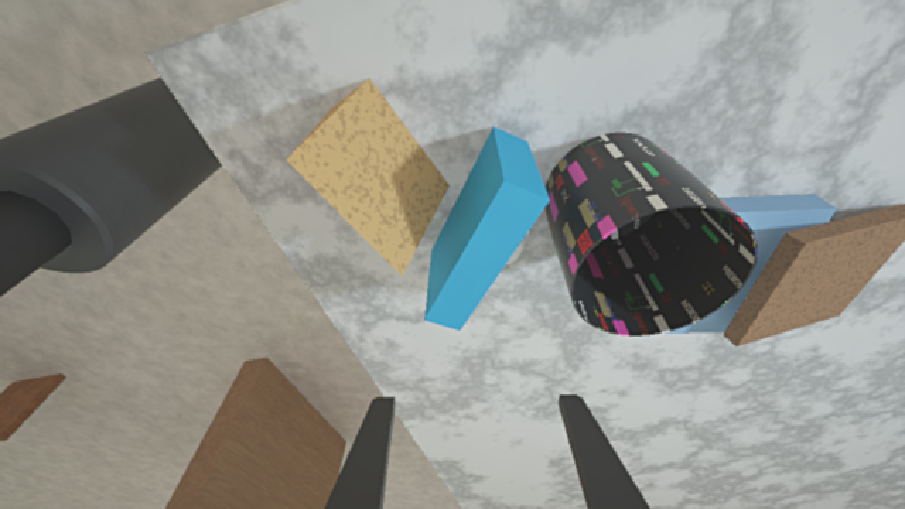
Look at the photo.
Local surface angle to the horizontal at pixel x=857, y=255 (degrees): 17
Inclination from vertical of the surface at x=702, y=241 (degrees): 1
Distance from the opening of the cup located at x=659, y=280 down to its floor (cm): 7.9
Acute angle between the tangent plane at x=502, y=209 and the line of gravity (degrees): 90
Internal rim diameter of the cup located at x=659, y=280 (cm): 7.7
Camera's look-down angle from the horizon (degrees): 52
